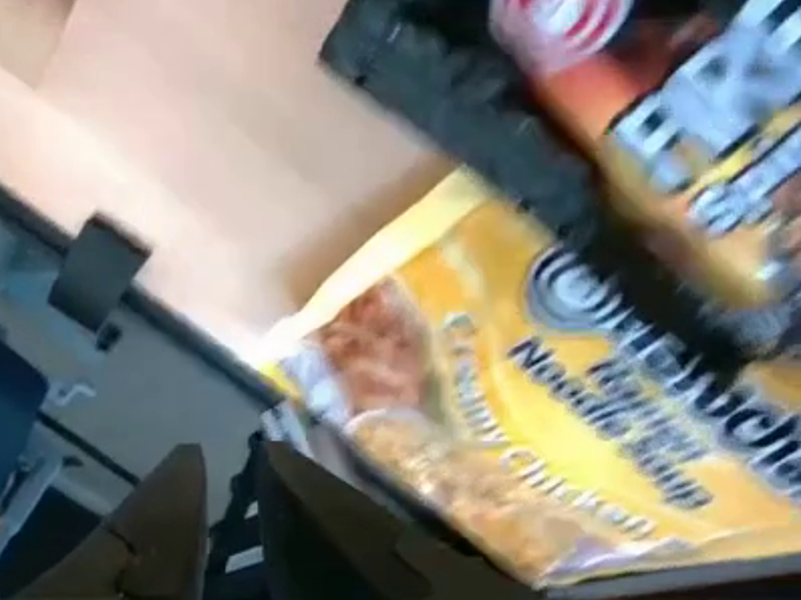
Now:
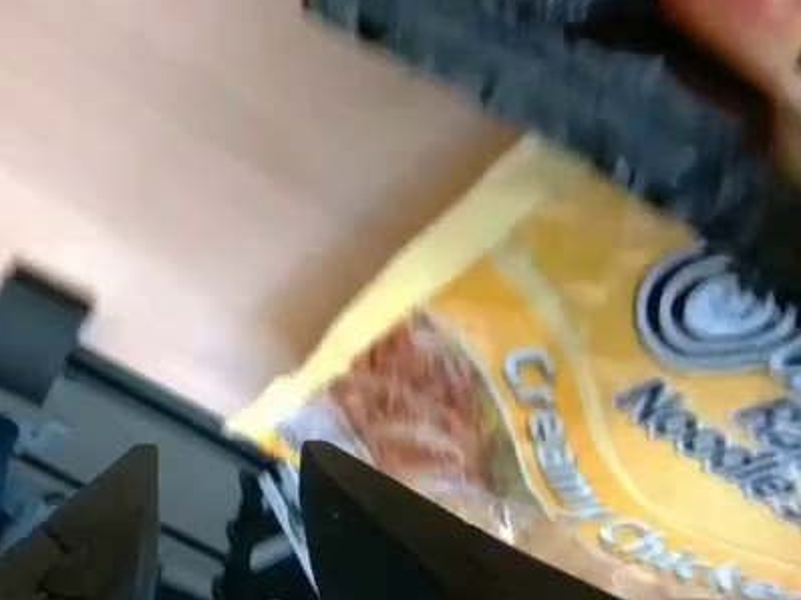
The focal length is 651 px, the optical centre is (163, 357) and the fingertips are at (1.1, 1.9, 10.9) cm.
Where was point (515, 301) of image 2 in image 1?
[452, 275]
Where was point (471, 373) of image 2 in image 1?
[419, 326]
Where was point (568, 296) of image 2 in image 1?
[485, 274]
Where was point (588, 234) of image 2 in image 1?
[499, 232]
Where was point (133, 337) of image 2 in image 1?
[174, 283]
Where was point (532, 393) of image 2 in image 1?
[459, 344]
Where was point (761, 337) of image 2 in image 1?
[600, 311]
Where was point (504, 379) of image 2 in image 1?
[442, 332]
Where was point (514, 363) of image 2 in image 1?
[450, 320]
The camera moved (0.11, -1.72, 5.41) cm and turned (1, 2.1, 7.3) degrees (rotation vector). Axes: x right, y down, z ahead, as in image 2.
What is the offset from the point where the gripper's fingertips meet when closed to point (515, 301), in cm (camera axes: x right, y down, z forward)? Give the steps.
Match in image 1: (452, 275)
Lens distortion: small
Without the rotation = (452, 275) rotated by (-1, -2.1, -7.3) degrees = (412, 254)
Parallax in x = 412 - 515 = -103 px
Pixels from centre = 412 - 163 = 249 px
Depth = (focal length * move right - pixels from centre * move ahead) / parallax = (651 * 0.11 - 249 * 5.41) / (-103) = (71.61 - 1347.09) / (-103) = -1275.48 / (-103) = 12.4 cm
Right of the camera = (x - centre x) * depth / focal length = (515 - 163) * 12.4 / 651 = 6.7 cm
Down from the camera = (y - centre y) * depth / focal length = (301 - 357) * 12.4 / 651 = -1.1 cm
Offset = (right, down, depth) - fingertips = (6.7, -1.1, 12.4) - (1.1, 1.9, 10.9) = (5.6, -3.0, 1.5) cm
Between the fingers? no
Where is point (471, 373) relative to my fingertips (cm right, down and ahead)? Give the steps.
Match in image 1: (419, 326)
Lens distortion: small
Without the rotation = (419, 326) rotated by (-1, -2.1, -7.3) degrees = (386, 307)
Parallax in x = 386 - 471 = -85 px
Pixels from centre = 386 - 163 = 223 px
Depth = (focal length * move right - pixels from centre * move ahead) / parallax = (651 * 0.11 - 223 * 5.41) / (-85) = (71.61 - 1206.43) / (-85) = -1134.82 / (-85) = 13.4 cm
Right of the camera = (x - centre x) * depth / focal length = (471 - 163) * 13.4 / 651 = 6.3 cm
Down from the camera = (y - centre y) * depth / focal length = (373 - 357) * 13.4 / 651 = 0.3 cm
Offset = (right, down, depth) - fingertips = (6.3, 0.3, 13.4) - (1.1, 1.9, 10.9) = (5.2, -1.6, 2.5) cm
Between the fingers? no
